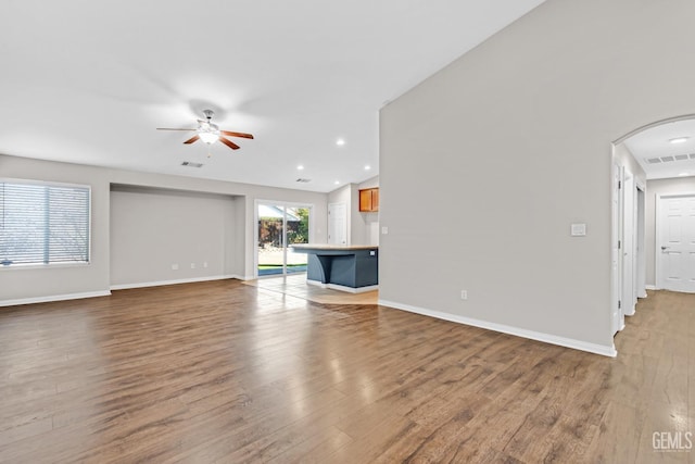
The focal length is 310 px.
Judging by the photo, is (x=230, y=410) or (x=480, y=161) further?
(x=480, y=161)

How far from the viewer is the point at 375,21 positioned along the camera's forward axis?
11.1 ft

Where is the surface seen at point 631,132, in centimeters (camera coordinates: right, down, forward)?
(280, -98, 309)

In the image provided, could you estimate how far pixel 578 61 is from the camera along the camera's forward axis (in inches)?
133

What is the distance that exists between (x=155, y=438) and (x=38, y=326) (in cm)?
364

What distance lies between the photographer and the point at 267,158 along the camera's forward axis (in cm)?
659

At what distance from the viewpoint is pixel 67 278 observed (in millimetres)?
5758

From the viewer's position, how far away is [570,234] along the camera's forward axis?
3438 mm

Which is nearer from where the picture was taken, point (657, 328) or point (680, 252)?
point (657, 328)

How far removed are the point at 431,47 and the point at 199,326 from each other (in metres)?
4.68

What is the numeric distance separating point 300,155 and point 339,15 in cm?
363

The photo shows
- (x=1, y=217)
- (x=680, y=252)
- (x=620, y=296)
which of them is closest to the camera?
(x=620, y=296)

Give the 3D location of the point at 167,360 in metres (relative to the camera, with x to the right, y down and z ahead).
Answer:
(-1.72, 1.23, 3.01)

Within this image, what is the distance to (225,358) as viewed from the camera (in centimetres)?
306

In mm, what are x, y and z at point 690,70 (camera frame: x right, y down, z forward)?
(3078, -1454, 2820)

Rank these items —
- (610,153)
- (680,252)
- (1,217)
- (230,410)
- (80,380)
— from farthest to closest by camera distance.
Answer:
(680,252) > (1,217) > (610,153) > (80,380) > (230,410)

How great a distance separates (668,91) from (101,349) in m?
6.13

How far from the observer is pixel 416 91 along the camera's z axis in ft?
15.9

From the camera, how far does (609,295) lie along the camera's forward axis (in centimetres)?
320

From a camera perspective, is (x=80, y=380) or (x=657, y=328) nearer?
(x=80, y=380)

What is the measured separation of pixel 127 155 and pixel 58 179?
1.31 meters

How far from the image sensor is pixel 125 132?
482 cm

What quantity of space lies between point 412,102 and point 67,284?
6881 millimetres
